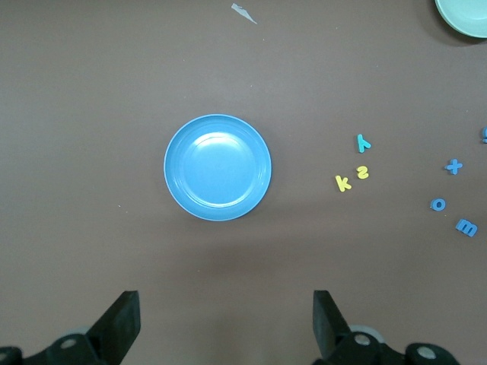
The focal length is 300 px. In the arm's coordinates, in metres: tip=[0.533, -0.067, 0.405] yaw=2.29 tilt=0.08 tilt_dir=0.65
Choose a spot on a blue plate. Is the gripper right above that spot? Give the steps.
Blue plate: pixel (217, 160)
Spot straight below the gripper: (241, 182)
Offset right in the picture ≈ -0.046 m
Offset up in the picture ≈ 0.044 m
Picture right, in the arm's axes = (cos(yaw), sin(yaw)) = (cos(2.29), sin(2.29)) = (-0.659, 0.752)
Picture up, in the arm's axes = (-sin(yaw), cos(yaw)) = (-0.752, -0.659)
Move = offset right * picture right + offset up * picture up = -0.046 * (-0.659, 0.752) + 0.044 * (-0.752, -0.659) = (-0.003, -0.064) m
Target = tip + move = (0.533, -0.067) + (-0.003, -0.064) = (0.530, -0.131) m
Length of the move = sqrt((-0.003)^2 + (-0.064)^2) = 0.064 m
Lined up (within 0.02 m)? 0.064 >= 0.02, so no
